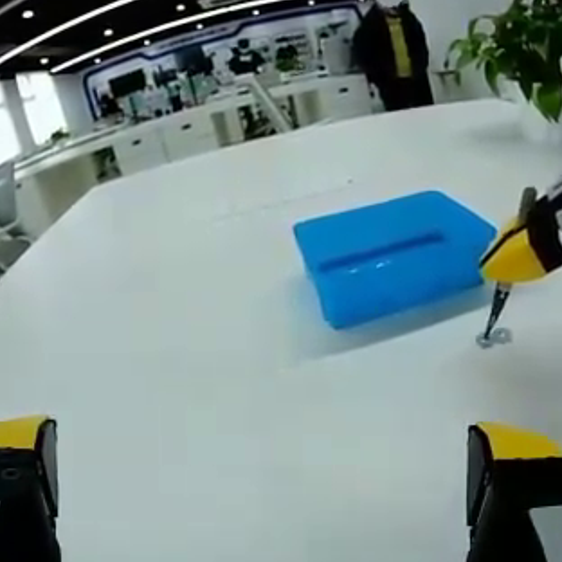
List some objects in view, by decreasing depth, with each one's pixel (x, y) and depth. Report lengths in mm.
1. computer monitor: [123, 85]; 4857 mm
2. computer monitor: [191, 60]; 4796 mm
3. green potted plant: [287, 56]; 4668 mm
4. blue plastic box: [364, 265]; 385 mm

